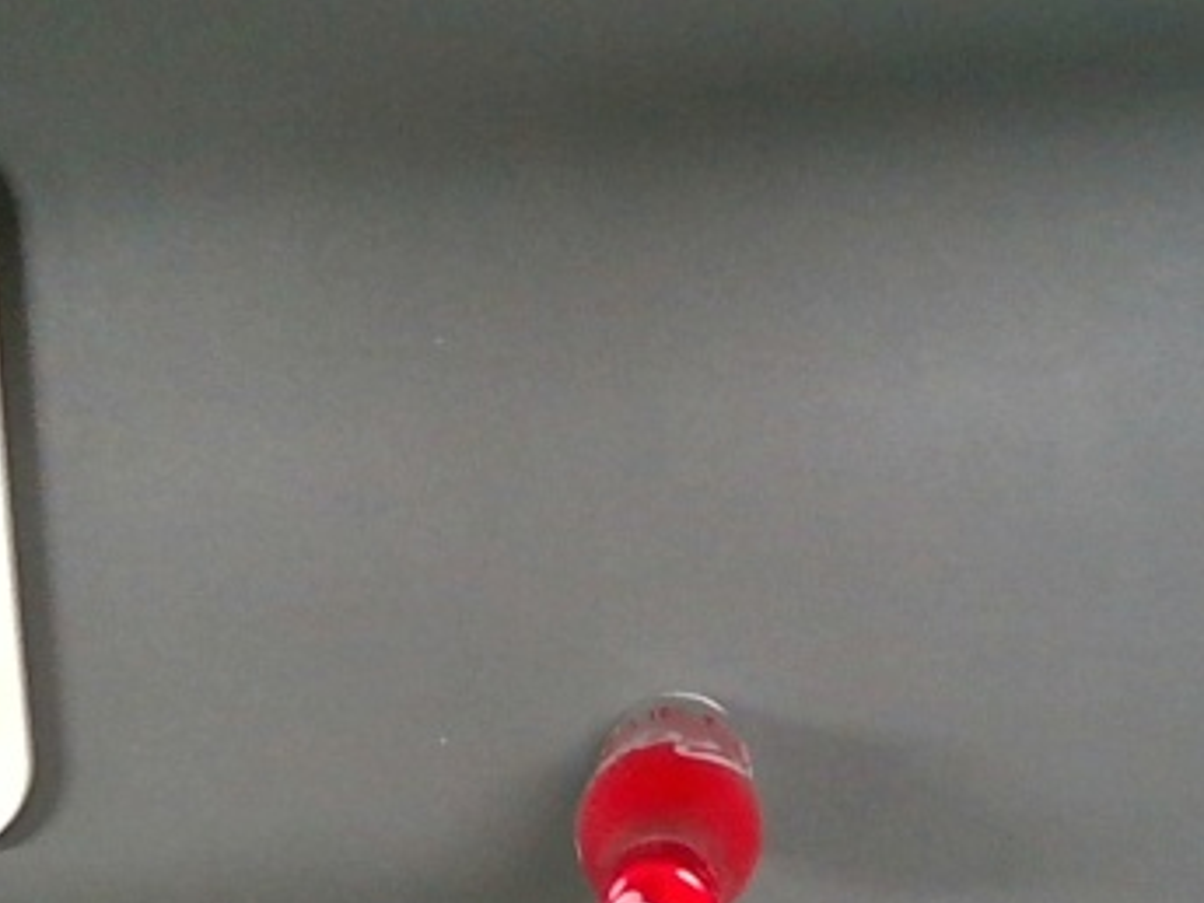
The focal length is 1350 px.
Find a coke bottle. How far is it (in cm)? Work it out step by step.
Location: (670, 806)
Endpoints: (579, 833), (761, 833)
Size in pixels = 761 - 579 = 182 px
Real size ≈ 4.7 cm
Distance = focal length · real size / size in pixels = 1350 · 4.7 / 182 = 34.9 cm
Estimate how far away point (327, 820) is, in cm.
48.6
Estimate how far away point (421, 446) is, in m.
0.476
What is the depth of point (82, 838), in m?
0.491
